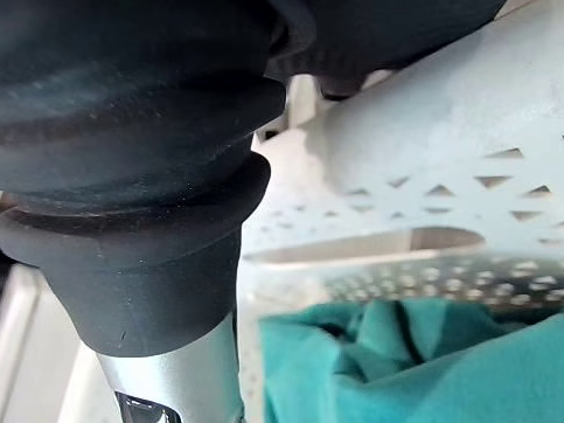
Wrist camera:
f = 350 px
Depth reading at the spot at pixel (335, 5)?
0.068 metres

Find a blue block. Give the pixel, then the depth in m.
not in frame

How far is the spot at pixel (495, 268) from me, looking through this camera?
0.149 metres

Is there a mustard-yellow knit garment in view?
no

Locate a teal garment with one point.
(450, 378)

